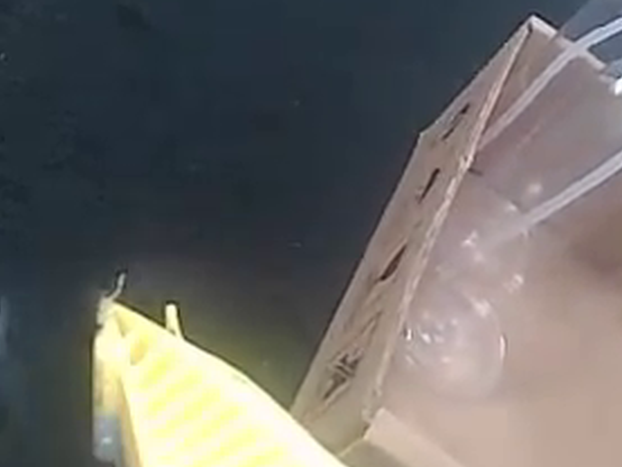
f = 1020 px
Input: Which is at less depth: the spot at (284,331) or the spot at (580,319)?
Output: It looks like the spot at (284,331) is nearer.
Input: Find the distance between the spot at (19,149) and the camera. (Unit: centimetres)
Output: The camera is 25.5 centimetres from the spot at (19,149).
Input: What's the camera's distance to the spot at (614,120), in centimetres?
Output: The camera is 25.1 centimetres from the spot at (614,120).
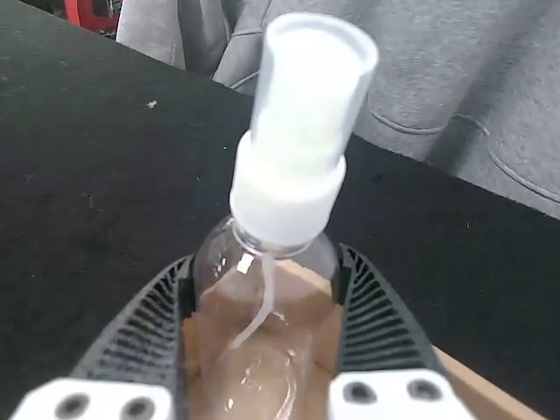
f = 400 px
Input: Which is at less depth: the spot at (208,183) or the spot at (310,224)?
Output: It looks like the spot at (310,224) is nearer.
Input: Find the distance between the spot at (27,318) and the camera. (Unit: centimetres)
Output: The camera is 19.7 centimetres from the spot at (27,318).
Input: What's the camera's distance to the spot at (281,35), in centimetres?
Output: The camera is 6.9 centimetres from the spot at (281,35).
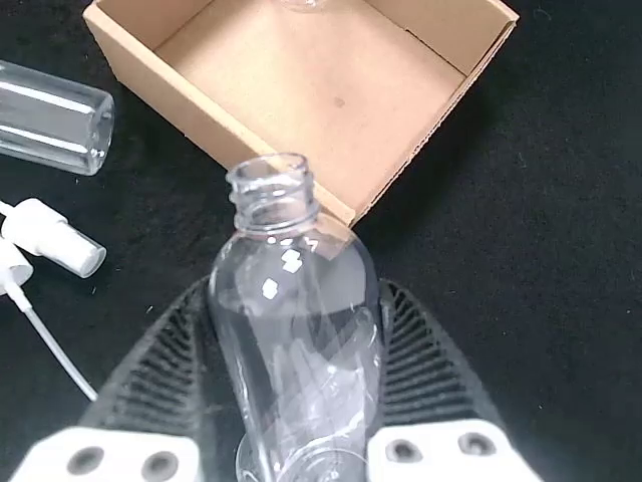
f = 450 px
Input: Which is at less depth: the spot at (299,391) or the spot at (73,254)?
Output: It looks like the spot at (299,391) is nearer.
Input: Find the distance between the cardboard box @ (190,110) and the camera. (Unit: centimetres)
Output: The camera is 21.0 centimetres from the cardboard box @ (190,110).
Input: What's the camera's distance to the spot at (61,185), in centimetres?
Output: The camera is 23.8 centimetres from the spot at (61,185).
